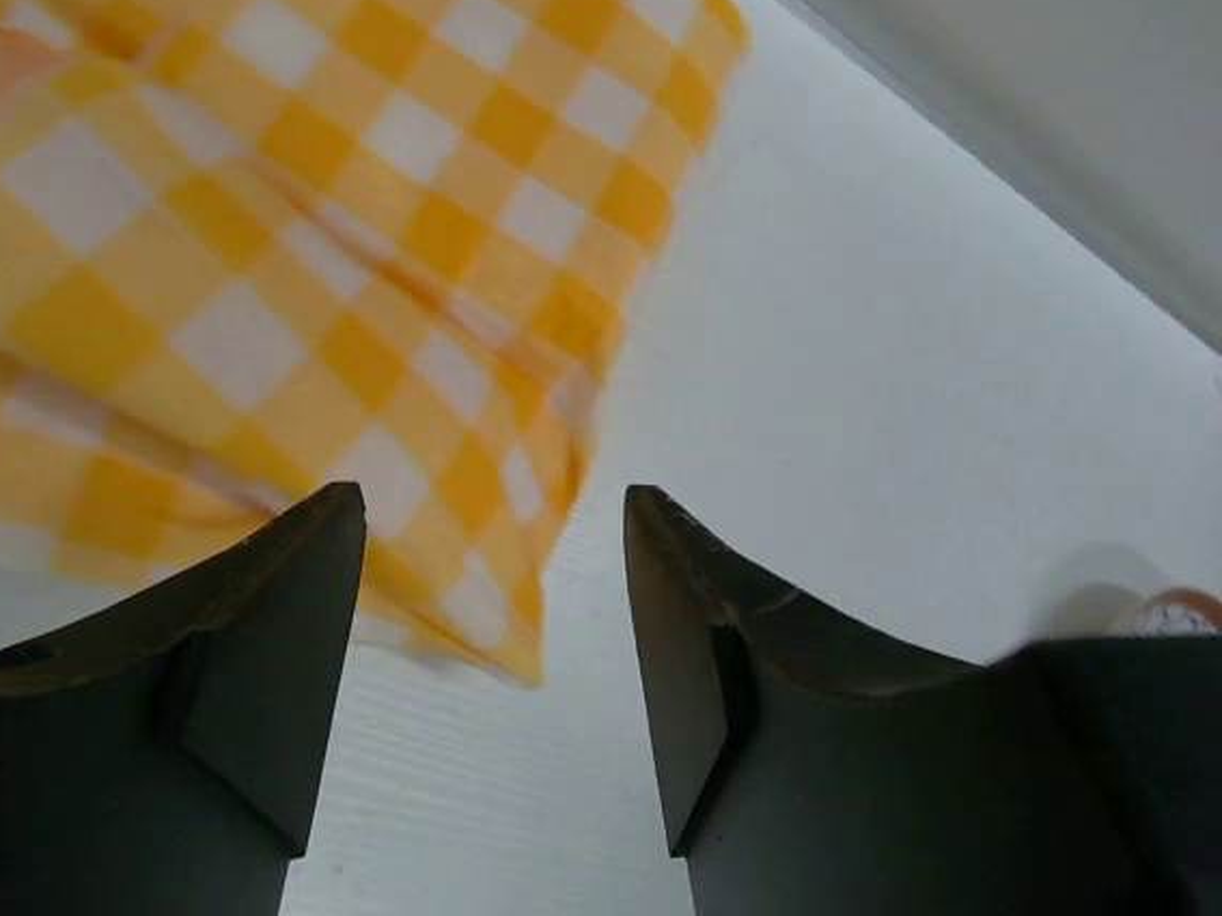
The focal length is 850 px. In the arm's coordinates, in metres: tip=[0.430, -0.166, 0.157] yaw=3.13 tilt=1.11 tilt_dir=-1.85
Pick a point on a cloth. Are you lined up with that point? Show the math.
Cloth: at (276, 205)
Spot straight below the gripper: (315, 519)
Error right in the picture: about -0.022 m
Error up in the picture: about 0.090 m
Picture right, in the arm's axes = (cos(yaw), sin(yaw)) = (cos(3.13), sin(3.13)) = (-1.000, 0.012)
Picture up, in the arm's axes = (-sin(yaw), cos(yaw)) = (-0.012, -1.000)
Move = error right * picture right + error up * picture up = -0.022 * (-1.000, 0.012) + 0.090 * (-0.012, -1.000) = (0.021, -0.090) m
Target = tip + move = (0.430, -0.166) + (0.021, -0.090) = (0.451, -0.256) m
Distance to move = sqrt(0.021^2 + (-0.090)^2) = 0.092 m
Lined up (within 0.02 m)? 0.092 >= 0.02, so no
